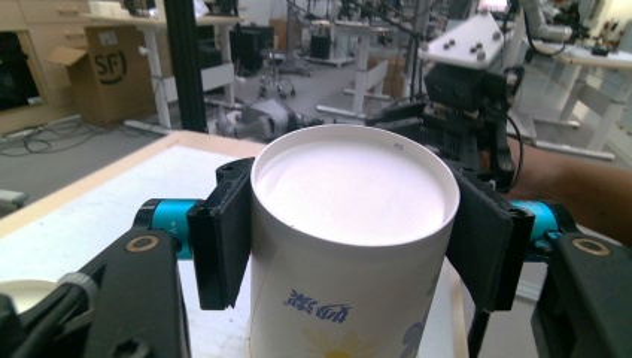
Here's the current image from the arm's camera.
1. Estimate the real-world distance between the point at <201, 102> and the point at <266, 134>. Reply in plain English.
In the real scene, the point at <201, 102> and the point at <266, 134> are separated by 0.62m, point to point.
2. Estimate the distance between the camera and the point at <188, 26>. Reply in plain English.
The distance from the camera to the point at <188, 26> comes out to 1.23m.
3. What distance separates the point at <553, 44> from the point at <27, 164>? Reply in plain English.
The actual distance between the point at <553, 44> and the point at <27, 164> is close to 3.50m.
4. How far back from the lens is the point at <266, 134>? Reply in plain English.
The distance from the camera to the point at <266, 134> comes out to 1.99m.
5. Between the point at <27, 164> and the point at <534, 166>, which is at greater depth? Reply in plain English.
Comparing the point at <27, 164> with the point at <534, 166>, the object at greater depth is the point at <27, 164>.
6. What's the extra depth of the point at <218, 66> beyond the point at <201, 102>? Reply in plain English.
The camera's distance to the point at <218, 66> is greater than its distance to the point at <201, 102> by 1.08m.
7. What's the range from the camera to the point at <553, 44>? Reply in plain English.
The estimated depth of the point at <553, 44> from the camera is 2.35m.
